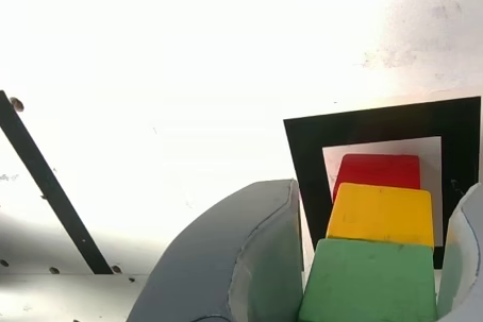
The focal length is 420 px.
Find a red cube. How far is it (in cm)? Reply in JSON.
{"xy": [361, 168], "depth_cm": 21.0}
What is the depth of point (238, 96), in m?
0.219
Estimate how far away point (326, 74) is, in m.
0.202
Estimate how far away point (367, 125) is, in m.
0.213
